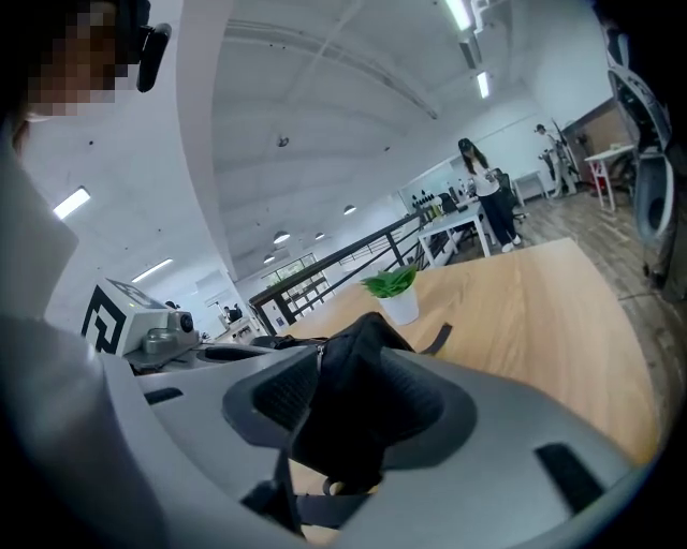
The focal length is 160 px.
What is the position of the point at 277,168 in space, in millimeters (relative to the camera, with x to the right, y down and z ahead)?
(-1629, -2445, 3369)

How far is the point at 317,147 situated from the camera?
3.288 metres

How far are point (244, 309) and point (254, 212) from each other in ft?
9.509

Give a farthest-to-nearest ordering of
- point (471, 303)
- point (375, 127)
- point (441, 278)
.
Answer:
point (375, 127)
point (441, 278)
point (471, 303)

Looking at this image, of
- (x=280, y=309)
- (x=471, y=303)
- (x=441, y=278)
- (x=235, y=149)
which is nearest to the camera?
(x=471, y=303)

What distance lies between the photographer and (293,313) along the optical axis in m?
1.086

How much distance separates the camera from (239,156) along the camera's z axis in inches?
95.85

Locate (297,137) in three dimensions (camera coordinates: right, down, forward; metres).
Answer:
(-0.979, -2.748, 2.737)

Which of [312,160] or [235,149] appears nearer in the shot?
[235,149]

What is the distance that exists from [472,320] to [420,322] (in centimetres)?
13.2

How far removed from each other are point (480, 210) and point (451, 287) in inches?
71.46

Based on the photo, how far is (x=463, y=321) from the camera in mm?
305

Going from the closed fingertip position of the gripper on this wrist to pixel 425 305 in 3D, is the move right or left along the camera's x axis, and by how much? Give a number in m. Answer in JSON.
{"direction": "right", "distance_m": 0.248}

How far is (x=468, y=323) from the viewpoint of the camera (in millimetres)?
290

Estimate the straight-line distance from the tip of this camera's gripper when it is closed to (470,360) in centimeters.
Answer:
26.2

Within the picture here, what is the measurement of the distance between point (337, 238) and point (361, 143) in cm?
334.7

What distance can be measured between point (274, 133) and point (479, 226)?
11.748ft

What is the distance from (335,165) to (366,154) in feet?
3.460

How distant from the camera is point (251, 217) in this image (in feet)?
14.424

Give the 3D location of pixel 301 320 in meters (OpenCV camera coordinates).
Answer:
(-0.269, 0.306, 0.949)

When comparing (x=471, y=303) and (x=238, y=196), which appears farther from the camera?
(x=238, y=196)

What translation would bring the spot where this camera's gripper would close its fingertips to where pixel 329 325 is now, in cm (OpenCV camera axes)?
(-6.2, 18.4, 56.3)

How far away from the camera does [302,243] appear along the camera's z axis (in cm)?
598.8

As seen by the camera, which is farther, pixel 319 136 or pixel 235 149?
pixel 319 136

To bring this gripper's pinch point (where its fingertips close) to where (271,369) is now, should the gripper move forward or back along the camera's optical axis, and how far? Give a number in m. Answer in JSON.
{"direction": "back", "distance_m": 0.044}

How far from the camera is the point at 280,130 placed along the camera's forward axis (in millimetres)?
2344

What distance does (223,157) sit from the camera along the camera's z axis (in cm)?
222.4
